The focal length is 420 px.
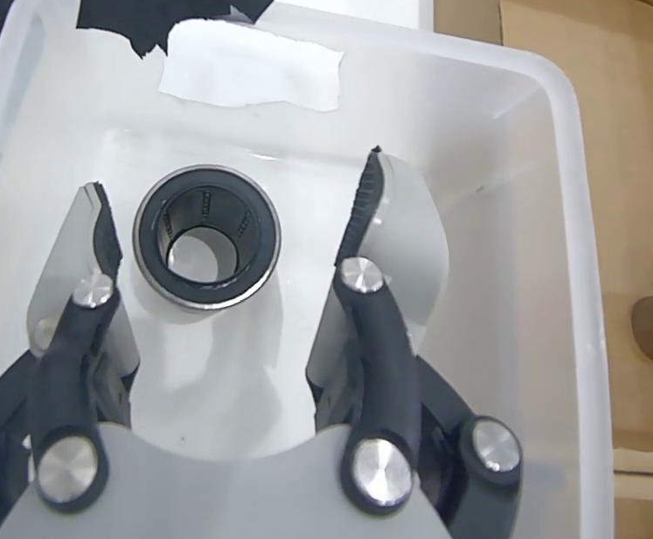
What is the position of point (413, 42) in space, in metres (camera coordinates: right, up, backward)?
(0.031, 0.079, -0.141)

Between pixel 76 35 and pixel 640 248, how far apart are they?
330 millimetres

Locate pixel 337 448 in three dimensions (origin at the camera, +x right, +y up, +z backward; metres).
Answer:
(0.001, -0.026, -0.068)

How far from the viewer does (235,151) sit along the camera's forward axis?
0.714ft

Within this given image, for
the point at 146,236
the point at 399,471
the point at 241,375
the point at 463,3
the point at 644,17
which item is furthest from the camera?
the point at 644,17

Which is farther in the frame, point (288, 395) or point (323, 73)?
point (288, 395)

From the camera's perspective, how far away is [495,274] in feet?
0.59

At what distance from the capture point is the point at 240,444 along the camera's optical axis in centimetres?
20.4

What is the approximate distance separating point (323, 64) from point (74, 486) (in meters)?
0.15

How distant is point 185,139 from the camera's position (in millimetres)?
210

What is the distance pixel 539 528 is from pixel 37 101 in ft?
0.71

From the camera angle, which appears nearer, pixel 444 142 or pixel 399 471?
pixel 399 471

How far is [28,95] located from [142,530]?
0.13 metres

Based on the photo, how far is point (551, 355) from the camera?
0.15 meters

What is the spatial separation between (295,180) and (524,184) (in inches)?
4.32

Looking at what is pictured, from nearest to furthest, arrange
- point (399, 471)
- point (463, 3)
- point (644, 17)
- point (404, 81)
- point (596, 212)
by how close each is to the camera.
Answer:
point (399, 471)
point (404, 81)
point (463, 3)
point (596, 212)
point (644, 17)

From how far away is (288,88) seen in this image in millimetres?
168

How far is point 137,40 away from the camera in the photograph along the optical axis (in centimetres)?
13.4

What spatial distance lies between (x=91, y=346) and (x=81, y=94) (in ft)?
0.51

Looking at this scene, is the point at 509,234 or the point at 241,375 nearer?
the point at 509,234

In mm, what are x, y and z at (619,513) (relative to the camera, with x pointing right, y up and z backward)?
(150, -124, -256)

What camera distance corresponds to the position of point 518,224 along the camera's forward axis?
0.556 ft

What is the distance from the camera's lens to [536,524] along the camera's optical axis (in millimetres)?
153
